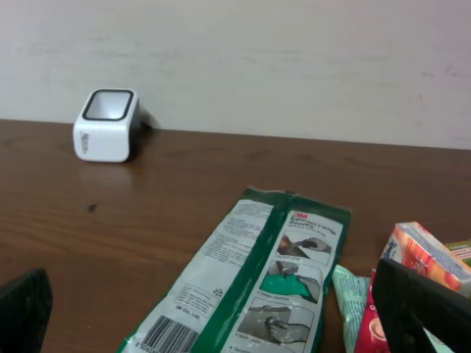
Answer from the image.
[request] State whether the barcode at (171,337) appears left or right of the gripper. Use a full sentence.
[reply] Relative to the gripper, the barcode at (171,337) is on the left.
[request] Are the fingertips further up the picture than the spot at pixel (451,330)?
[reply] Yes.
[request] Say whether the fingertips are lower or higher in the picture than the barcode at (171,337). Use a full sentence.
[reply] The fingertips are higher in the picture.
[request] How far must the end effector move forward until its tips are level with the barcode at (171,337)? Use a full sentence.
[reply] The barcode at (171,337) lies ahead of the gripper tips, along the gripper axis, by 9.6 cm.
